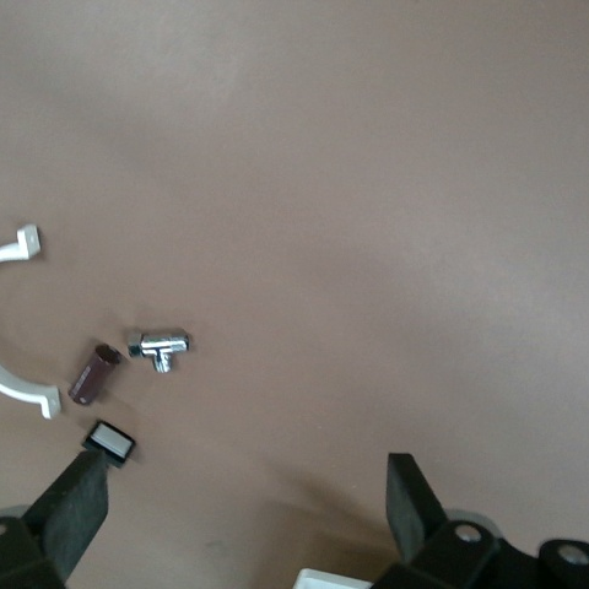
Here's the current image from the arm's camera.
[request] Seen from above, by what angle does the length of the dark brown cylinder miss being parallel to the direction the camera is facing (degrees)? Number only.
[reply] 35
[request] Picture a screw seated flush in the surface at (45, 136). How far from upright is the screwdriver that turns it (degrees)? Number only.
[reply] 0
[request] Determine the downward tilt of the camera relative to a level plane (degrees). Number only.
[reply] 74
